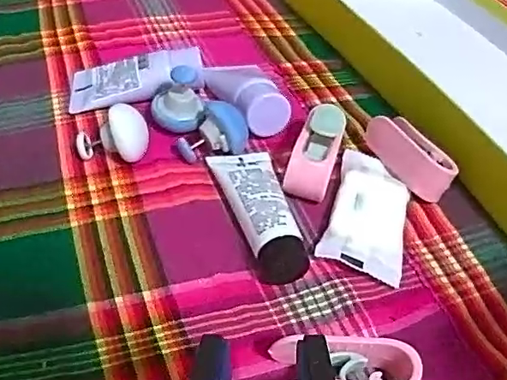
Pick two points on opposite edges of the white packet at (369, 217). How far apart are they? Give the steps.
True size ≈ 3.1 cm
Edges: (333, 207), (403, 227)
Size in the image = √((403 - 333)² + (227 - 207)²) = 73 px
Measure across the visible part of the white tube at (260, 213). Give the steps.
True size ≈ 2.0 cm
Edges: (238, 224), (286, 202)
Size in the image = √((286 - 238)² + (224 - 202)²) = 53 px
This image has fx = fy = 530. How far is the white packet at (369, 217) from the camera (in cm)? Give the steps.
Distance = focal length × true size / size in the image = 530 × 3.1 / 73 = 22.5 cm
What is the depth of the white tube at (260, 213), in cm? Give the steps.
Distance = focal length × true size / size in the image = 530 × 2.0 / 53 = 20.0 cm
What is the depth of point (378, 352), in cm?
17.0
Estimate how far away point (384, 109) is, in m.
0.288
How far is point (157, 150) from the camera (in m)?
0.237
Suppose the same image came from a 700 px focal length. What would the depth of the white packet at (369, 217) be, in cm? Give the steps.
Distance = focal length × true size / size in the image = 700 × 3.1 / 73 = 29.7 cm
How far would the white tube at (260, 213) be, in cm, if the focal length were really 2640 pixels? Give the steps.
Distance = focal length × true size / size in the image = 2640 × 2.0 / 53 = 99.6 cm
